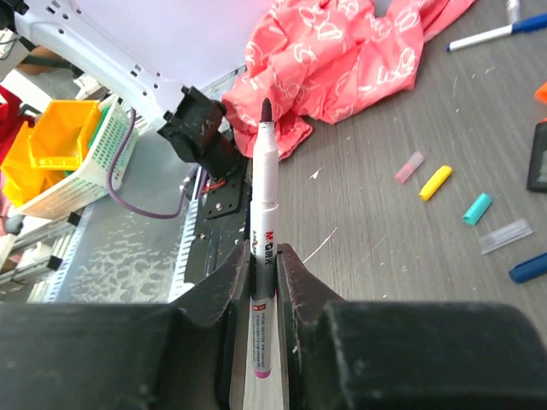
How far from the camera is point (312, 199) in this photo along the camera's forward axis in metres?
0.448

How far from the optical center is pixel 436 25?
1.559ft

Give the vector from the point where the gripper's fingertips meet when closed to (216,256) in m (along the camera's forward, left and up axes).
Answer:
(0.340, 0.074, -0.052)

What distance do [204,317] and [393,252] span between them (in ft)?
1.038

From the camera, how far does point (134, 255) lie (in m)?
0.599

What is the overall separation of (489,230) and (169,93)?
0.405m

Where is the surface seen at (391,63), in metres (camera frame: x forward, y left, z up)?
(0.474, -0.175, 0.207)

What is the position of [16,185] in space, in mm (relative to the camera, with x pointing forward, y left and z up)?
(743, 565, 52)

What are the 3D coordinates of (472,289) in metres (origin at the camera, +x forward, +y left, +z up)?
(0.294, -0.179, -0.071)

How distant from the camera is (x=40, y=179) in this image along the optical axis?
782mm

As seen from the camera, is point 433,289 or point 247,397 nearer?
point 433,289

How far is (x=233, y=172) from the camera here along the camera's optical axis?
1.812ft

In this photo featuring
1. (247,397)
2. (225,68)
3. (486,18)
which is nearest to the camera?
(247,397)

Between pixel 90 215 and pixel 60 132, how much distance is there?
0.722 feet

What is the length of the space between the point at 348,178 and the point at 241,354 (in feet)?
1.203

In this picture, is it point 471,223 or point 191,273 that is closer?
point 471,223

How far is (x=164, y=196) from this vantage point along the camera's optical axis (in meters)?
0.653

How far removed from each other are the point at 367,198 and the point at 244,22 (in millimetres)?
490

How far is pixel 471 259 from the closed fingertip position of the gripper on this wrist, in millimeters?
247

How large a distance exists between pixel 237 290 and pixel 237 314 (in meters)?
0.012

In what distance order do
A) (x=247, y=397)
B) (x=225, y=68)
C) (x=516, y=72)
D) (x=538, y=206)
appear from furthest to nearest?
(x=225, y=68), (x=516, y=72), (x=247, y=397), (x=538, y=206)

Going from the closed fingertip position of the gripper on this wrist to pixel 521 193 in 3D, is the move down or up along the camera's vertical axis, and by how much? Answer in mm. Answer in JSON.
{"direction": "up", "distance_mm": 32}

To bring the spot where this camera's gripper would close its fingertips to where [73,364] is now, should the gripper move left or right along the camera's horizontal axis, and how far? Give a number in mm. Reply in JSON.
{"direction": "left", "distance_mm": 16}

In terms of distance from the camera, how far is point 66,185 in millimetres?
715

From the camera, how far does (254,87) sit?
45.6cm

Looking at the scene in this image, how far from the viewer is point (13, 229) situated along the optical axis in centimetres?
104.8
